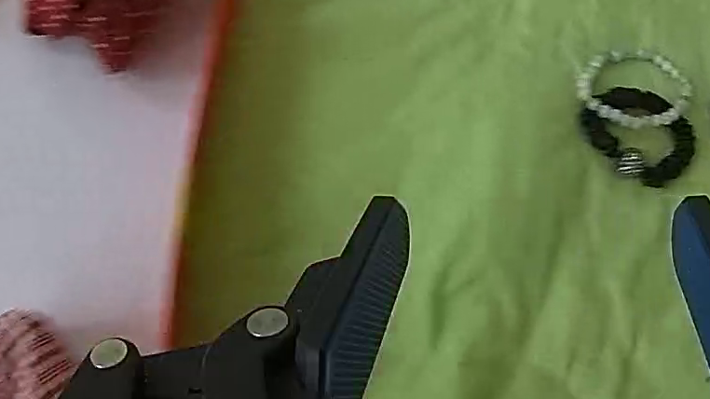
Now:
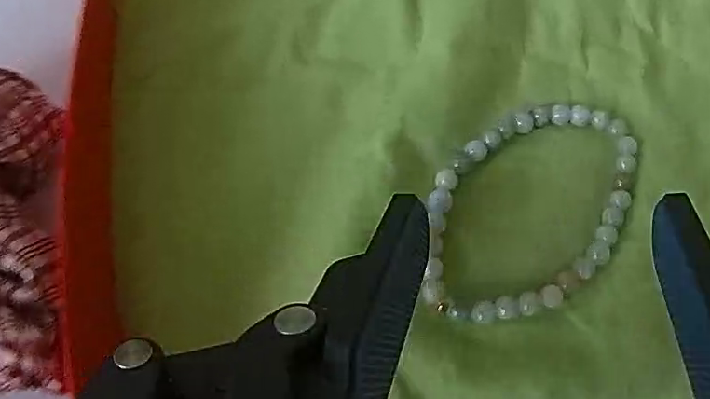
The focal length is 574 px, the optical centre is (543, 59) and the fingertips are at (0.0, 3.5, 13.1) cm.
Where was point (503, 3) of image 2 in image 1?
[509, 322]
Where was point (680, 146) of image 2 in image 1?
out of view
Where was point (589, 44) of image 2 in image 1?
[575, 359]
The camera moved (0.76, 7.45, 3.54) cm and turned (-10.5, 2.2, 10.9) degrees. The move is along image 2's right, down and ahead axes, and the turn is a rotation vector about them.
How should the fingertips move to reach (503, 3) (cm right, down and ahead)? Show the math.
In image 1: (509, 322)
Lens distortion: too large to triangulate
Depth ≈ 16.7 cm
Right of the camera = (x - centre x) · depth / focal length = (503 - 543) · 16.7 / 574 = -1.2 cm
Down from the camera = (y - centre y) · depth / focal length = (3 - 59) · 16.7 / 574 = -1.6 cm
Offset = (right, down, depth) - fingertips = (-1.2, -1.6, 16.7) - (0.0, 3.5, 13.1) = (-1.2, -5.1, 3.6) cm
Is that point where the fingertips would close? no
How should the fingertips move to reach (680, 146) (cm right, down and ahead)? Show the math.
In image 1: out of view, so can't triangulate
Depth ≈ 15.8 cm
Right of the camera ≈ 3.9 cm
Down from the camera ≈ 2.5 cm
Offset = (right, down, depth) - fingertips = (3.9, 2.5, 15.8) - (0.0, 3.5, 13.1) = (3.9, -1.0, 2.7) cm
Is that point where the fingertips would close? no
